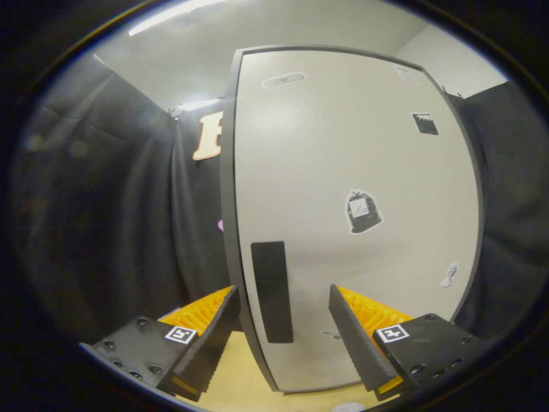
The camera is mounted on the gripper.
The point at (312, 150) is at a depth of 7.4 in.
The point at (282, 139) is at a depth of 7.6 in.
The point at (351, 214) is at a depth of 7.1 in.
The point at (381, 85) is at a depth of 7.1 in.
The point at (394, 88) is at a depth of 7.0 in.
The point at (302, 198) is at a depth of 7.3 in.
